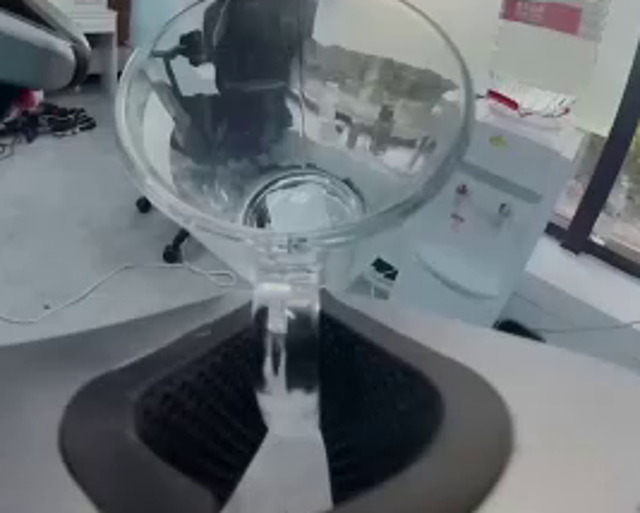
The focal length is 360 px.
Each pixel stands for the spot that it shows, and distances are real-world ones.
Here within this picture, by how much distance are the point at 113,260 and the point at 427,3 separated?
169.1 cm

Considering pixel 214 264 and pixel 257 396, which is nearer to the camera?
pixel 257 396

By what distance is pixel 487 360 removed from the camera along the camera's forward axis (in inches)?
3.28

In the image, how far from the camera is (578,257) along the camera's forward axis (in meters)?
1.19

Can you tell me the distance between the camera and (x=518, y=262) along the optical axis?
33.35 inches

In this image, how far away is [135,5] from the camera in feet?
8.02

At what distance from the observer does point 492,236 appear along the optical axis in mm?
872

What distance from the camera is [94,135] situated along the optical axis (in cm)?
203.9

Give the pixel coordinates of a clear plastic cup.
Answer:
[303, 113]

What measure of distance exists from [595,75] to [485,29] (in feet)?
1.49

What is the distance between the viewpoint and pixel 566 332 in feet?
3.62

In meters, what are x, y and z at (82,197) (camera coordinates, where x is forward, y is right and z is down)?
(1.586, -1.156, -0.210)

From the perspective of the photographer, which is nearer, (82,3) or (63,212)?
(63,212)

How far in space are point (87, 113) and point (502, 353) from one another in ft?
9.64

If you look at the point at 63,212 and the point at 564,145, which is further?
the point at 63,212

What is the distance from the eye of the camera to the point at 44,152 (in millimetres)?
1793

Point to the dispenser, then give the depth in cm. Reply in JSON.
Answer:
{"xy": [511, 188], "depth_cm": 77.8}

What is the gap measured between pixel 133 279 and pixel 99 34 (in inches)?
92.46

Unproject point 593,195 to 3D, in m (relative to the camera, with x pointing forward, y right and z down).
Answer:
(1.084, 0.931, -0.137)
